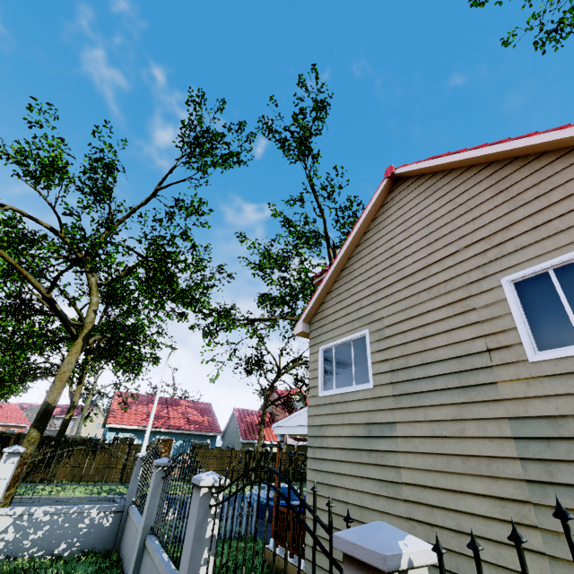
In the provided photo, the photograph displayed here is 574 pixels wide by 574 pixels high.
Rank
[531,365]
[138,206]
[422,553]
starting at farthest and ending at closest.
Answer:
[138,206] > [531,365] > [422,553]

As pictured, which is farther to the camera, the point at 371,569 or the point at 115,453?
the point at 115,453

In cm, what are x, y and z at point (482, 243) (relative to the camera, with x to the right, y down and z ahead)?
(359, -80, 529)

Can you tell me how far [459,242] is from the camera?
5672 millimetres

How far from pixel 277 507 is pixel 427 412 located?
3.60 meters

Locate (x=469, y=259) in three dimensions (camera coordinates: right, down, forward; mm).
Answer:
(3436, -515, 5402)

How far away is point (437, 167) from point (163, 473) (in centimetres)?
941

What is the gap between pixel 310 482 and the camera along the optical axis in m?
7.21

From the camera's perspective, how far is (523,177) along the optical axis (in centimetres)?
499

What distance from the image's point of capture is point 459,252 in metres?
5.62

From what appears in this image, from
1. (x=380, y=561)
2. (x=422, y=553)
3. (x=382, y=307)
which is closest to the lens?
(x=380, y=561)

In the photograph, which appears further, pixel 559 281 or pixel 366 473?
pixel 366 473

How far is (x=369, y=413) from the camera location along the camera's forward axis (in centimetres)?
630

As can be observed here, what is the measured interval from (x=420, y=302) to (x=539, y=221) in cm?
235

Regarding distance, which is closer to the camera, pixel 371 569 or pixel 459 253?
pixel 371 569

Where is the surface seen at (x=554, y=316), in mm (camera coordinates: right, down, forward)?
(3830, 417, 4105)

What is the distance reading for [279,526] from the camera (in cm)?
803

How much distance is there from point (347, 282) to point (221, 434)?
27.3 m

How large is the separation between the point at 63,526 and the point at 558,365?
1179 centimetres

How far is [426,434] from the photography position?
5.09m

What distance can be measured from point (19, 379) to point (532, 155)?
27165 mm

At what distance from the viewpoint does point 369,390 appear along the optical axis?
21.3 ft

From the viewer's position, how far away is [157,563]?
4.94 meters
